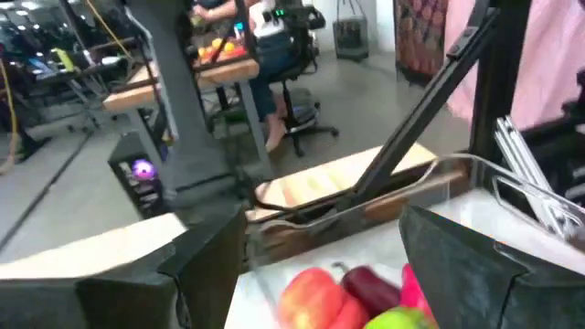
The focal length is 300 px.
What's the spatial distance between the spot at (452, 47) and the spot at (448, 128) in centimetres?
About 231cm.
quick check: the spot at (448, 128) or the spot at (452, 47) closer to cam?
The spot at (452, 47).
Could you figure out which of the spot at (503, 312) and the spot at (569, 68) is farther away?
The spot at (569, 68).
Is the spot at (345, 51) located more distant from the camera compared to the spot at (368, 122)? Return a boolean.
True
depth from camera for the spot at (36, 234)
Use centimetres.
About 196cm.
